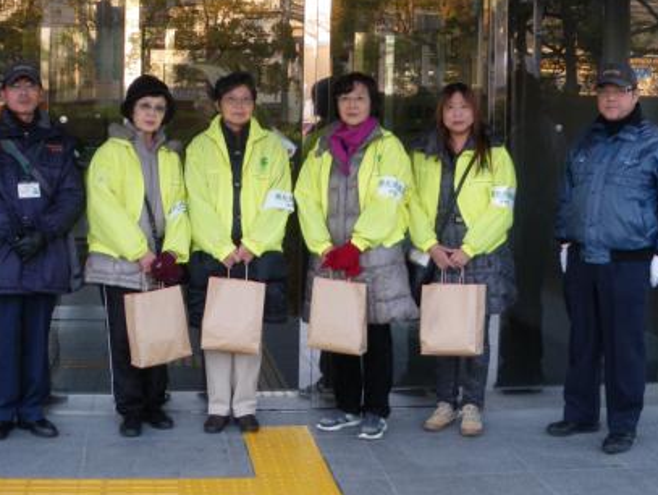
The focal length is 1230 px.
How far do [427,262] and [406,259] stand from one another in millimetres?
159

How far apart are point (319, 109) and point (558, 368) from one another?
2.08m

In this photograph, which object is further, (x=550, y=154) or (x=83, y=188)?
(x=550, y=154)

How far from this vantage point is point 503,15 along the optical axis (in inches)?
272

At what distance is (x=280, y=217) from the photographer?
607cm

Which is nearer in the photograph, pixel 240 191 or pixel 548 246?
pixel 240 191

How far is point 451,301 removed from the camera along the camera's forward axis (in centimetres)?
596

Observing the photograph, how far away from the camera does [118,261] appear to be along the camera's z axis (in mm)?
5994

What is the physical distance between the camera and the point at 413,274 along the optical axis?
6.35 metres

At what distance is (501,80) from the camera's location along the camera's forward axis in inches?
273

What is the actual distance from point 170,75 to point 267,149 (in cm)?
101

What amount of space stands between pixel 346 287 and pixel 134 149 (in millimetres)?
1241

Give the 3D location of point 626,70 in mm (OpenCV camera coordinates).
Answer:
(1456, -866, 5946)

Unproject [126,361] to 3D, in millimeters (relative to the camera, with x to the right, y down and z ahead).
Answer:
(-1006, 567, 6172)

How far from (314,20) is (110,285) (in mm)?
1890

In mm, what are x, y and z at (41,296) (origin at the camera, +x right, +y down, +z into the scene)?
(-1411, 241, 6078)

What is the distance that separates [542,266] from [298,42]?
194 cm

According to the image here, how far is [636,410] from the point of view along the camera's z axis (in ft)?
19.8

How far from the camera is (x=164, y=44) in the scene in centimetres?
674

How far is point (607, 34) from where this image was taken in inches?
278
